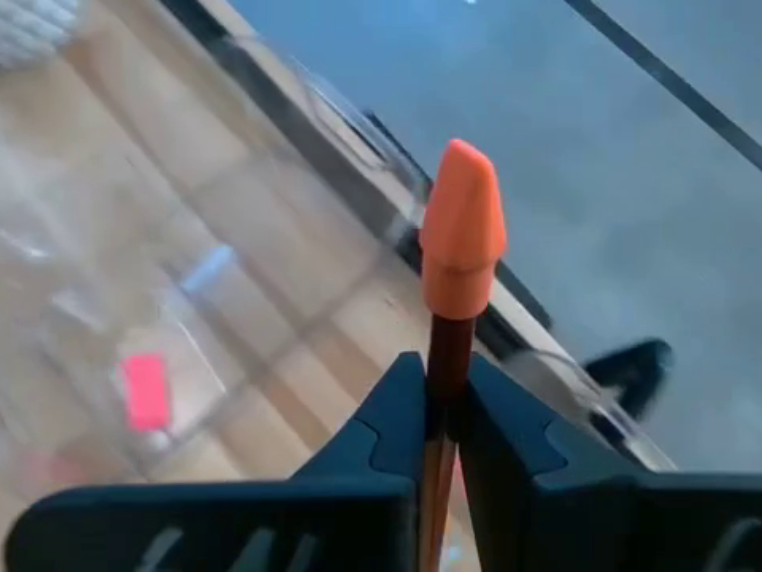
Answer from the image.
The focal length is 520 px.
To push the pink eraser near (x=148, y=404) off the nearer of the photo's left and right edges, which side of it do I poke, right or left?
[A] right
[B] left
A

If the pink eraser tows the orange-red cap near (x=465, y=224) behind it, which way is the pair heading in the image, left or right?
[A] right
[B] left
B

Looking from the bottom of the picture upward, is the orange-red cap near (x=465, y=224) seen earlier than the pink eraser?
[A] no
[B] yes
A

Is the sign of range_to(the orange-red cap near (x=465, y=224)) minus range_to(the pink eraser) positive or negative?
[A] negative
[B] positive
A

